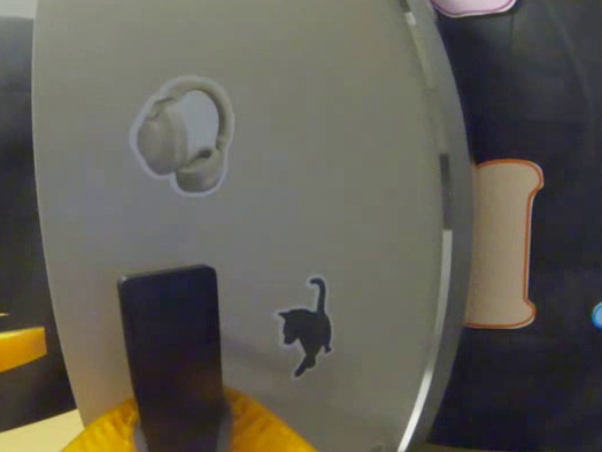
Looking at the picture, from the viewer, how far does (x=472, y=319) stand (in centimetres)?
51.3

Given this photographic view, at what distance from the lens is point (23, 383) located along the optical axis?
1.956ft

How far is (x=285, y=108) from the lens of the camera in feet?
0.501

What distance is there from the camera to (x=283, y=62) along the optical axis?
0.152m

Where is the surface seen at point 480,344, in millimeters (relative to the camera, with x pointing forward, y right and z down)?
(511, 297, 197)

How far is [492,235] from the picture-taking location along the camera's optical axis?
0.482 m

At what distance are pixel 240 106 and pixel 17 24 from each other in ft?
3.507

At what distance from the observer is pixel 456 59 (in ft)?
1.539

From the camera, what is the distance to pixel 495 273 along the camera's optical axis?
487mm

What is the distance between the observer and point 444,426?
56.2 centimetres

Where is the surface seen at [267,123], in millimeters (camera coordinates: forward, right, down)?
(148, -12, -48)

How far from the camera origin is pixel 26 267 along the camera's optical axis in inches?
26.28

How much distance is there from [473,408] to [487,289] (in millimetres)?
244

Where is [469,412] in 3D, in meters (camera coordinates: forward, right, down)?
(0.530, 0.324, 0.348)
